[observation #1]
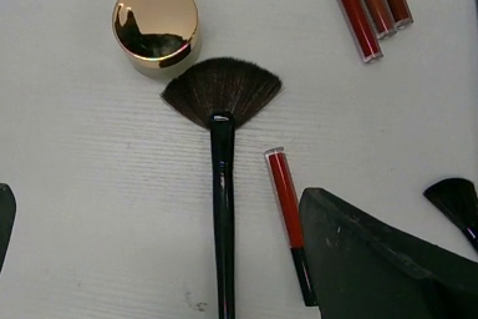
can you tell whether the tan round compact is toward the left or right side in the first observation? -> left
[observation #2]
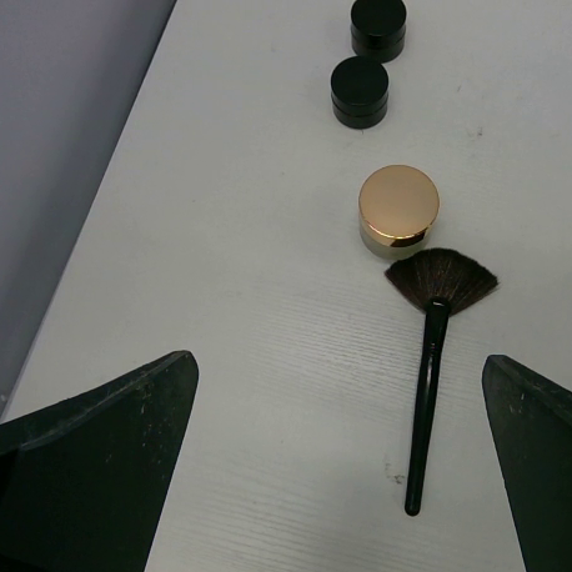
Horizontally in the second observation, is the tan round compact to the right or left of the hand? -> right
